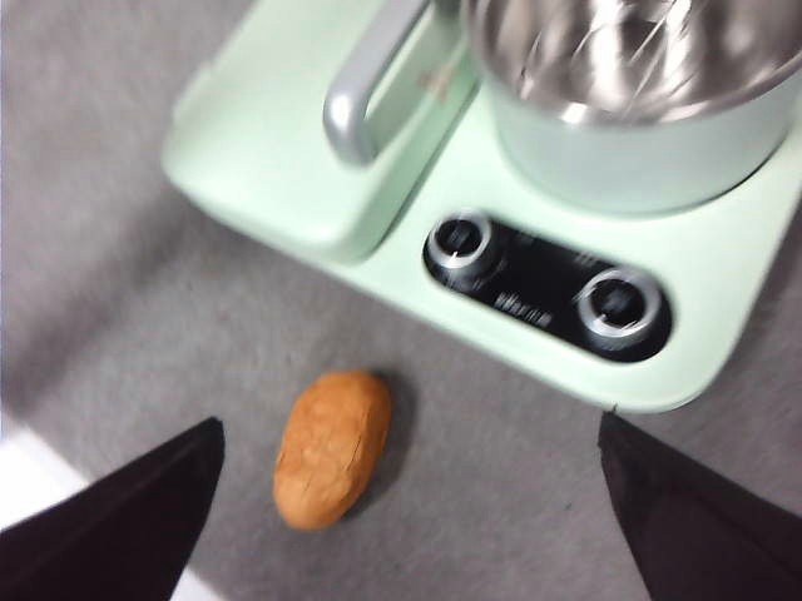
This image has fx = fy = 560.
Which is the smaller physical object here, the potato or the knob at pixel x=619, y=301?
The knob

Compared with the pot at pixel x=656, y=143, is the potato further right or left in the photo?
Left

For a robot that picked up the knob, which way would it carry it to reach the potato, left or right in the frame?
Left

